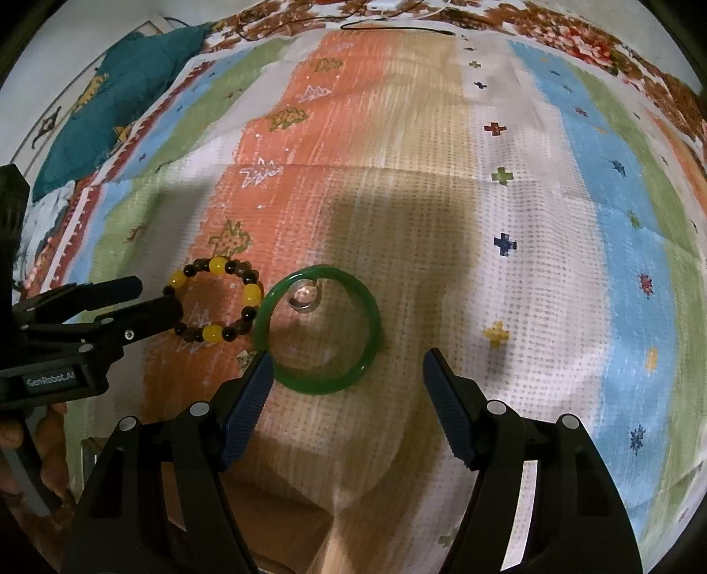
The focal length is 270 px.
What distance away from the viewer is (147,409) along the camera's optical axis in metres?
0.15

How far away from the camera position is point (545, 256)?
0.14m

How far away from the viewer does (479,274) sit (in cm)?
14.6

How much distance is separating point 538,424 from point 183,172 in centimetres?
33.0

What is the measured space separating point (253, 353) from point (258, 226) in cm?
9.0

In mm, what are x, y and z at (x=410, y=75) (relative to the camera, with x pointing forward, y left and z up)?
(233, -66, 244)

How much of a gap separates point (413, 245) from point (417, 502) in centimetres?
14.7

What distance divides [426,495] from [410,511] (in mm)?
13

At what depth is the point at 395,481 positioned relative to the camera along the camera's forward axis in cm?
11.4

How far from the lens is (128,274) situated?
196mm

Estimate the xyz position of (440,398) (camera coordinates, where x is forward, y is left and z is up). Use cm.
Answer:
(9.3, -3.3, -4.1)

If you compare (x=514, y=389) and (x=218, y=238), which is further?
(x=218, y=238)

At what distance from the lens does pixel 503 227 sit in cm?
15.2

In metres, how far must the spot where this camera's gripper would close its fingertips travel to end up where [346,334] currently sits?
0.02

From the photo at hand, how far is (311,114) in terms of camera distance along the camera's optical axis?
0.716 feet

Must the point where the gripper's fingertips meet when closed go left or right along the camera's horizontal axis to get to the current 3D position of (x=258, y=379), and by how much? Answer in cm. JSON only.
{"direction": "left", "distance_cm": 3.8}

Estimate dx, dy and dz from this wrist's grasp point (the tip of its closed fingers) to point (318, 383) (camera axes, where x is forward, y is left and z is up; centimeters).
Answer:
(1.1, 2.0, -1.4)

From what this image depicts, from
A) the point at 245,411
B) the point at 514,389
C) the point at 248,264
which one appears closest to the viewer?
the point at 245,411

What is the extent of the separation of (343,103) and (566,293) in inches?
9.82

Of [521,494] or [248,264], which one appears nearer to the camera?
[521,494]

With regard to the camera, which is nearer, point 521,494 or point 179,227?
point 521,494

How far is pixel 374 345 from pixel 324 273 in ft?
0.17

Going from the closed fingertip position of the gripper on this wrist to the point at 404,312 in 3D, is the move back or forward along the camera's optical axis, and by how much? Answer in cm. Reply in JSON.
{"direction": "forward", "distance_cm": 1.9}

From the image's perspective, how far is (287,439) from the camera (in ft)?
0.43

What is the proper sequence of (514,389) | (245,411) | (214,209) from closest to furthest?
(245,411) → (514,389) → (214,209)

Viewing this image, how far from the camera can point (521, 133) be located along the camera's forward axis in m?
0.17

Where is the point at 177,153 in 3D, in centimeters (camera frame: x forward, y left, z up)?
(24.3, 20.7, 16.1)
